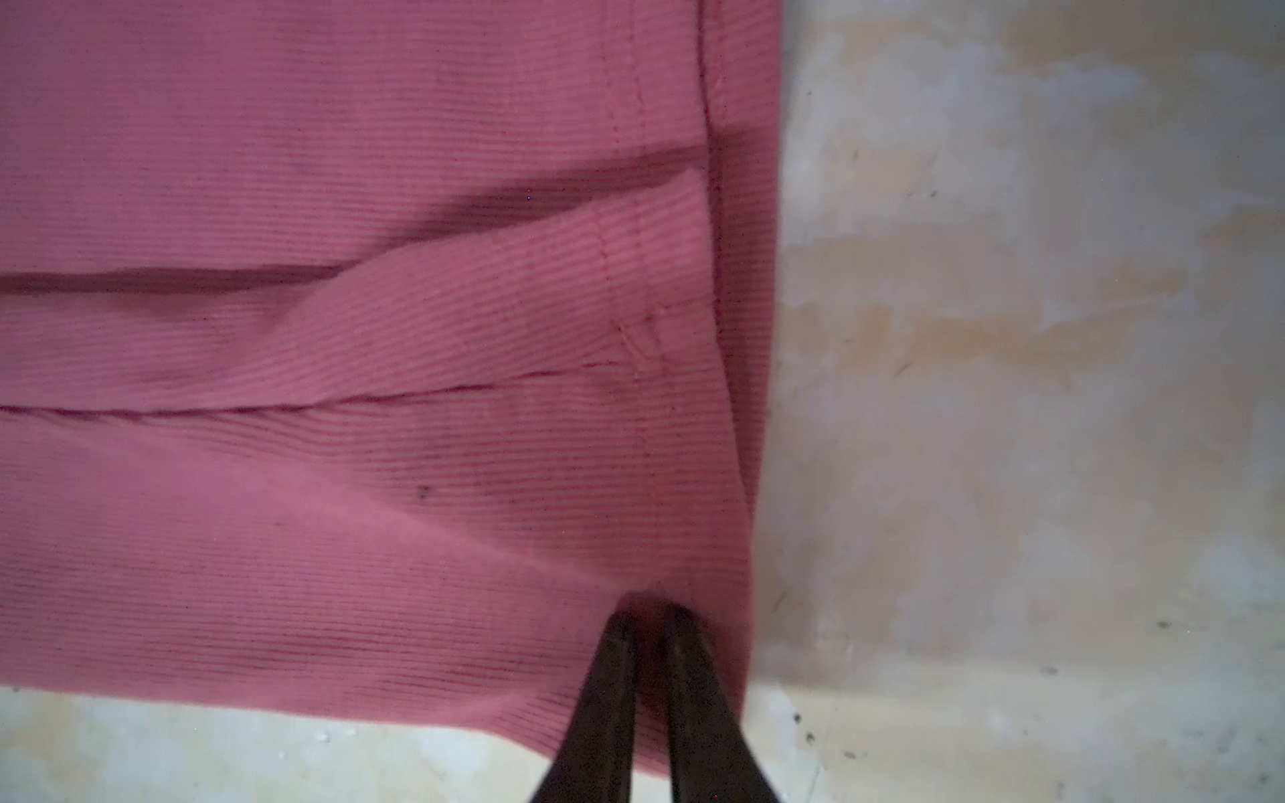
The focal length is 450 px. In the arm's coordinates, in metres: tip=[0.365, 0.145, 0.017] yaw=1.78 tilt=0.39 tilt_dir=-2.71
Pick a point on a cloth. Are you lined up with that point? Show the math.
Cloth: pixel (390, 246)
Spot straight below the gripper: (647, 651)
Gap right in the picture ~ -0.054 m
Gap up in the picture ~ 0.078 m
Picture right, in the arm's axes = (cos(yaw), sin(yaw)) = (cos(1.78), sin(1.78)) = (-0.208, 0.978)
Picture up, in the arm's axes = (-sin(yaw), cos(yaw)) = (-0.978, -0.208)
Move = gap right * picture right + gap up * picture up = -0.054 * (-0.208, 0.978) + 0.078 * (-0.978, -0.208) = (-0.065, -0.069) m
Goal = tip + move = (0.365, 0.145) + (-0.065, -0.069) = (0.300, 0.076) m
Length of the move = sqrt((-0.065)**2 + (-0.069)**2) = 0.095 m
Lined up (within 0.02 m)? 0.095 >= 0.02, so no
